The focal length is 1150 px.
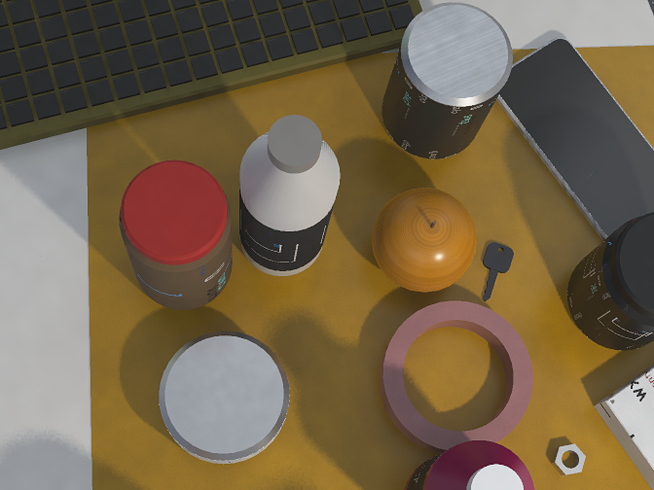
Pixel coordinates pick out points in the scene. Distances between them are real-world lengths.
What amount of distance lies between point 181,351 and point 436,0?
13.20 inches

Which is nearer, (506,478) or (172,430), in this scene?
(506,478)

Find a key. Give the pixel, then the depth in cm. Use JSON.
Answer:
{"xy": [495, 264], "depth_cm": 81.8}

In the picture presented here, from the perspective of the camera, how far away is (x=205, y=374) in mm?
750

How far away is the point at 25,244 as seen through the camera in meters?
0.80

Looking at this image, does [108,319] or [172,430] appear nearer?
[172,430]

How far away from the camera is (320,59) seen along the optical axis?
839mm

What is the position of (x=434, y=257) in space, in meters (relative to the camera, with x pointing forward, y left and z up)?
(0.754, -0.071, -0.008)

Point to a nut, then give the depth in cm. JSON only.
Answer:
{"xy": [577, 457], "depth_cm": 78.1}

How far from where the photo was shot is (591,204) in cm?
83.0

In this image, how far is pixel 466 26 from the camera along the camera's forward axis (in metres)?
0.75

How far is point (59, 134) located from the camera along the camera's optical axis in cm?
82.1

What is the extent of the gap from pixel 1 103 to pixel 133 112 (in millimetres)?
91

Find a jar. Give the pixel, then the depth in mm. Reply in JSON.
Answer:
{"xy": [645, 280], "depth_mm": 713}

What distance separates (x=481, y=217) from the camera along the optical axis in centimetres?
83.0

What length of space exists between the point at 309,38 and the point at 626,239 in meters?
0.28

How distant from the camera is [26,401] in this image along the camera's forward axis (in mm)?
772

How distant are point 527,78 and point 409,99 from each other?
0.445 ft

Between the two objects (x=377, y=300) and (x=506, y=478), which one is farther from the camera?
(x=377, y=300)

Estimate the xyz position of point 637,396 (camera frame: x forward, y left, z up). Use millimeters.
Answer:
(775, -211, -103)
